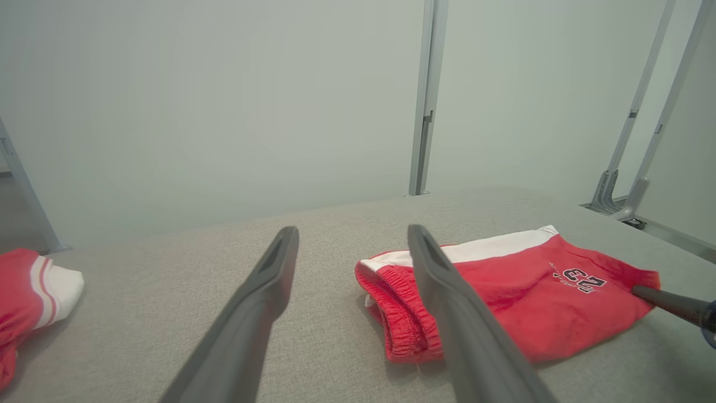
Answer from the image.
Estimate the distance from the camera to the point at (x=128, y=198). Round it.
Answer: About 62 cm.
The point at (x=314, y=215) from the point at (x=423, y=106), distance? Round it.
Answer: The distance is about 52 cm.
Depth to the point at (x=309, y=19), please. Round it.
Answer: The point at (x=309, y=19) sits about 60 cm away.
